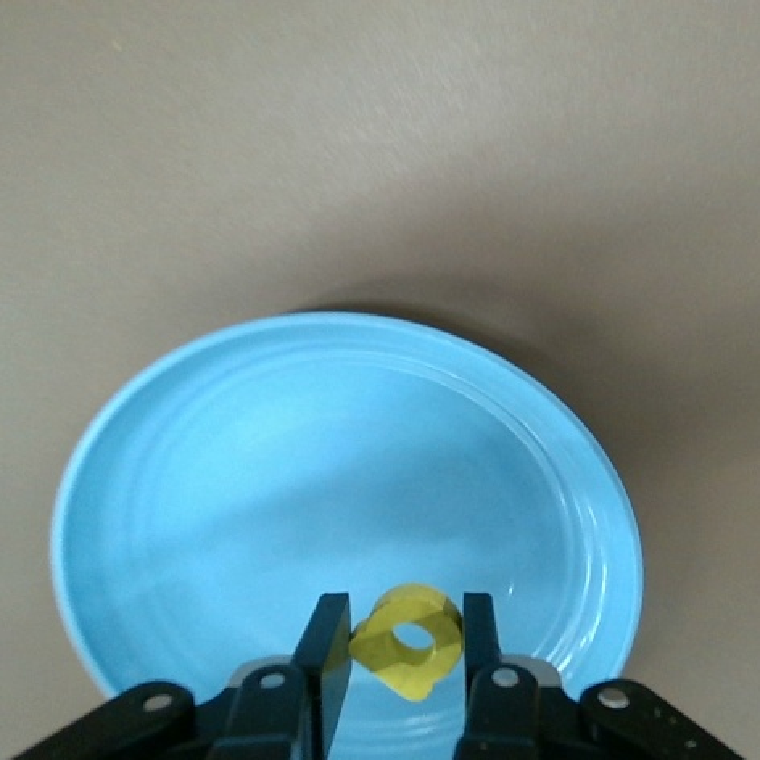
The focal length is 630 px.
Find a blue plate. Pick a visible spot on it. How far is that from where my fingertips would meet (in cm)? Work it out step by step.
Where the fingertips would meet: pixel (403, 629), depth ≈ 16.4 cm
Blue plate: pixel (297, 458), depth ≈ 21.4 cm
Forward = object depth - fingertip depth = 21.4 - 16.4 = 5.0 cm
Right of the fingertips ≈ -4.0 cm
Down from the fingertips ≈ -4.0 cm
Straight-line distance = √(forward² + right² + down²) = √(5.0² + (-4.0)² + (-4.0)²) = 7.5 cm
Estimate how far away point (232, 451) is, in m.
0.21
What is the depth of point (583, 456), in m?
0.19
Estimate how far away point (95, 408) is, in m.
0.21
